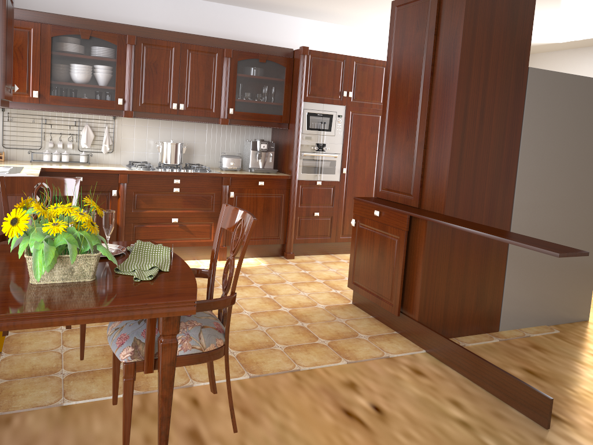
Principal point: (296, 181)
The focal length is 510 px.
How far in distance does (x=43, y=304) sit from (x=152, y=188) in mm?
3211

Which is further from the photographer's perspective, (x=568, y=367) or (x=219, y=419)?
(x=568, y=367)

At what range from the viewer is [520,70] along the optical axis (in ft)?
10.6

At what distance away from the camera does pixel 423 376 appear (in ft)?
8.90

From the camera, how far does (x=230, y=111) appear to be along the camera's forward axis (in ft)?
15.6

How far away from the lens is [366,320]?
137 inches

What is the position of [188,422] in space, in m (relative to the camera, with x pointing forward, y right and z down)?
(2.14, -0.45, 1.01)

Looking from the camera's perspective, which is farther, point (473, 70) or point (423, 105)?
point (423, 105)

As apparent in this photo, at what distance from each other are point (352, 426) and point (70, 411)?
3.94 ft

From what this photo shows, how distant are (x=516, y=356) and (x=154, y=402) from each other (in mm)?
2100

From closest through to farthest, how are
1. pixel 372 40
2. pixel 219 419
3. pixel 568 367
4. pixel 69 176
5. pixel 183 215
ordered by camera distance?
1. pixel 219 419
2. pixel 568 367
3. pixel 69 176
4. pixel 183 215
5. pixel 372 40

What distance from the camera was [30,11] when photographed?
4012 mm

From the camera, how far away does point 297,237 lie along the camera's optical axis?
16.7 ft

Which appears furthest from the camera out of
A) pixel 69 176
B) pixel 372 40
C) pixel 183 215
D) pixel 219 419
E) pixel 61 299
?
pixel 372 40

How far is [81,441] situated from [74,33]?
3.24 m

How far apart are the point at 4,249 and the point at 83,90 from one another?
274 cm

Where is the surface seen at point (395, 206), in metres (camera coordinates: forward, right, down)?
(3.32, 0.64, 0.16)

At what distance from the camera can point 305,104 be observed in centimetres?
496

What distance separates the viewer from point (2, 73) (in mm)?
2808

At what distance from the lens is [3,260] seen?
164 cm

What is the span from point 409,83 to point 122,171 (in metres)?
2.44

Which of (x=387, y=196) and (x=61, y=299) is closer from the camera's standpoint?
(x=61, y=299)

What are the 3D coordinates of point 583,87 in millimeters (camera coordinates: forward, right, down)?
(3498, 1961, -644)
